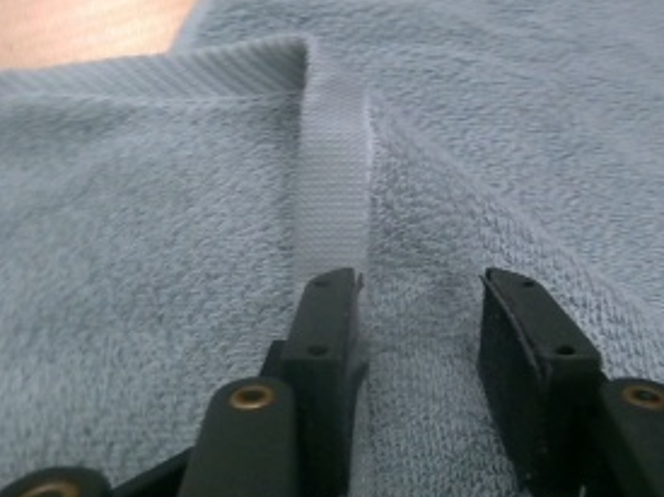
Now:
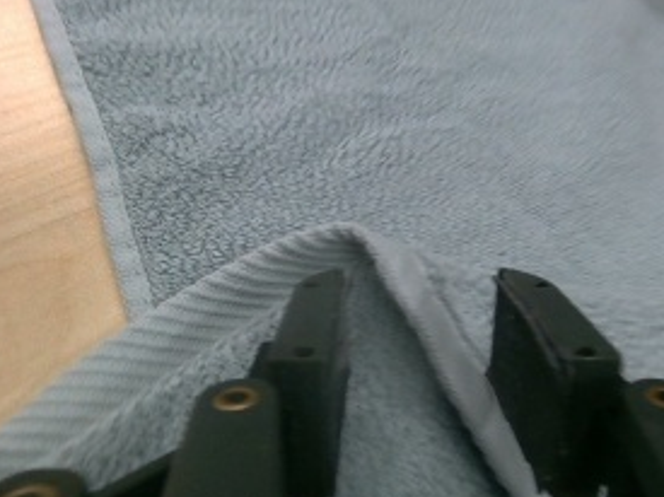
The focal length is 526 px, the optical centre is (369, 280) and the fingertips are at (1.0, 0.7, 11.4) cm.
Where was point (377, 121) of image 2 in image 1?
[460, 46]
